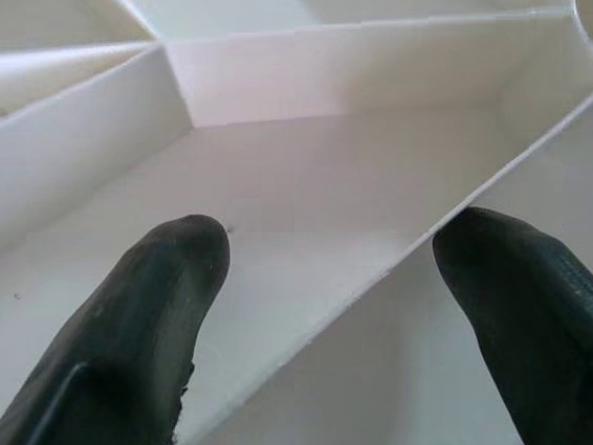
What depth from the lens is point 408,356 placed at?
0.326 ft

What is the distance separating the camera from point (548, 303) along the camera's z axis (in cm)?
6.6

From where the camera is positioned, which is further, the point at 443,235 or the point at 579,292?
the point at 443,235

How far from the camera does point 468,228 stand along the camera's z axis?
8.3 cm

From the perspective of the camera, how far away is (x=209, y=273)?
0.086m

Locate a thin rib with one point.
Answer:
(416, 245)

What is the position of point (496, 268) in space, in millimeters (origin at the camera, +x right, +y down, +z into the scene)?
(37, 9, 78)

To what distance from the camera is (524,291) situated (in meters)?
0.070

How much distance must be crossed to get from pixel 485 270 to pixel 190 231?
0.058 metres

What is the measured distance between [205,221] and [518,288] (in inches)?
2.59

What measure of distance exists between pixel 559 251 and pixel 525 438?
30 mm

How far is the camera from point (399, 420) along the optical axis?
0.319 feet

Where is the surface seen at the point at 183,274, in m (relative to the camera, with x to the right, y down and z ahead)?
(-0.020, 0.009, 0.075)

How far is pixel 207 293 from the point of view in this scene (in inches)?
3.39

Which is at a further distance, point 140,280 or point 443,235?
point 443,235

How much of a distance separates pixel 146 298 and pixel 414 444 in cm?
7.0

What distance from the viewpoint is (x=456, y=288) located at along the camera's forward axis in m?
0.096
